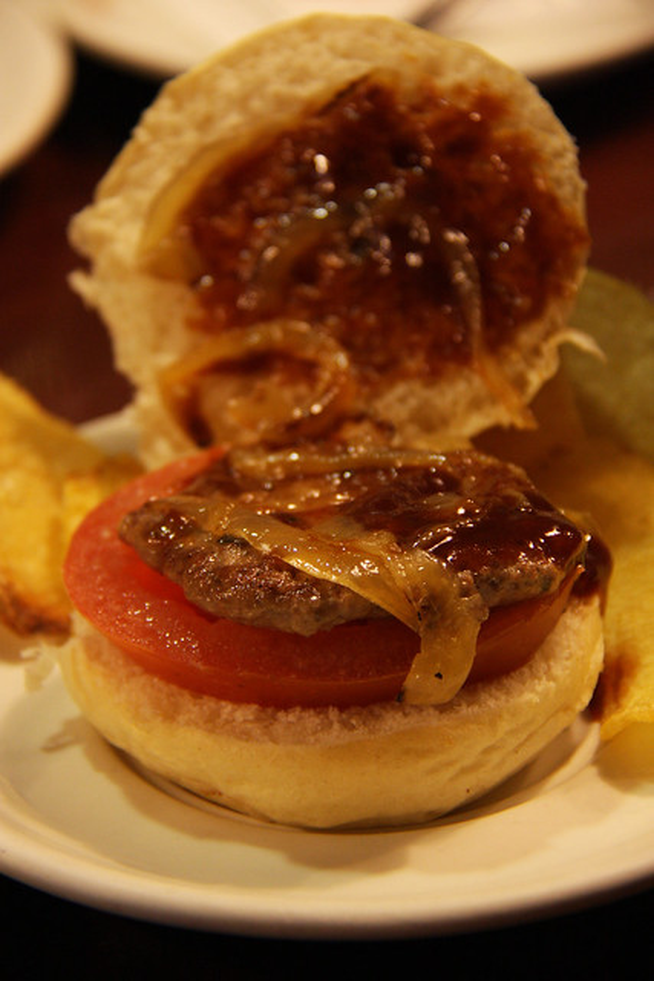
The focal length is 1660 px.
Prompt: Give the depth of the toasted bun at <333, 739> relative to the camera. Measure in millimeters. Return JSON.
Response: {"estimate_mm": 254}

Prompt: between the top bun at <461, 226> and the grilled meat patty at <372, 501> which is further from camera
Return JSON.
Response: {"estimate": "top bun"}

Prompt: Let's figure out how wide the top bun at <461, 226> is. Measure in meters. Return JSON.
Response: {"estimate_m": 0.085}

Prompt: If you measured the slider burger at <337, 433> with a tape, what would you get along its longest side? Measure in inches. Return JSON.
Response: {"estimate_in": 6.1}

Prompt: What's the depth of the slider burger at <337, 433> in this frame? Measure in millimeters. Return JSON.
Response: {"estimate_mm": 322}

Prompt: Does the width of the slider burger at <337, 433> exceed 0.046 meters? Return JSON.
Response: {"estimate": true}

